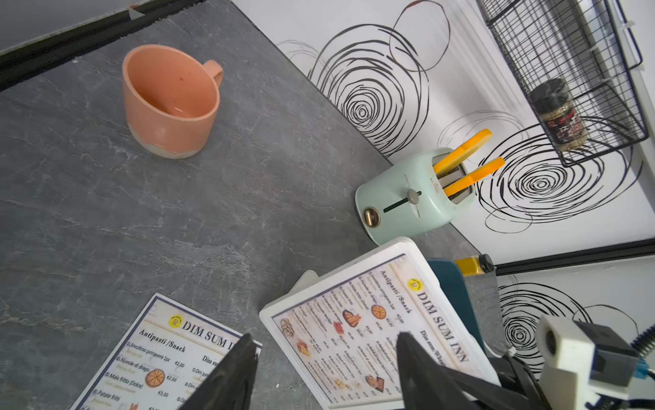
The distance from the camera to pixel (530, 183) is 608 mm.
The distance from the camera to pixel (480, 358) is 198 mm.
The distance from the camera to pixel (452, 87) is 502 mm.
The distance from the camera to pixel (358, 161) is 553 mm.
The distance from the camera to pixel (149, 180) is 281 mm.
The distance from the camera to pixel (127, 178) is 269 mm.
